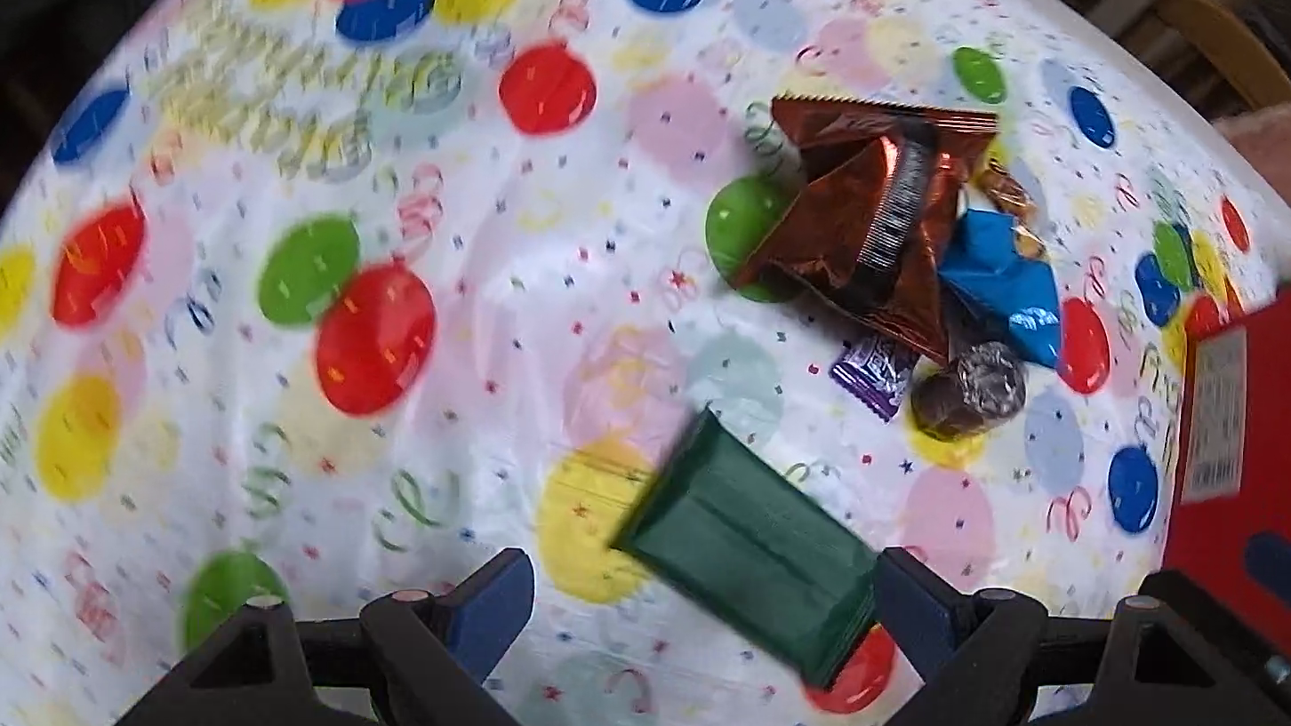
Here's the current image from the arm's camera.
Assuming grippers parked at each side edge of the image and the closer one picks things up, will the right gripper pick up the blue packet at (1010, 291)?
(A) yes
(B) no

A

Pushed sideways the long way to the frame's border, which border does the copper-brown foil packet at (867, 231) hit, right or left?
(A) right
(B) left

B

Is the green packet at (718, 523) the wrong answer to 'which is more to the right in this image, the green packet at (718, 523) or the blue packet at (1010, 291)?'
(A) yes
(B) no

A

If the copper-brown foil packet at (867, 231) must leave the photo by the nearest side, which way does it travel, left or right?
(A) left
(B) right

B

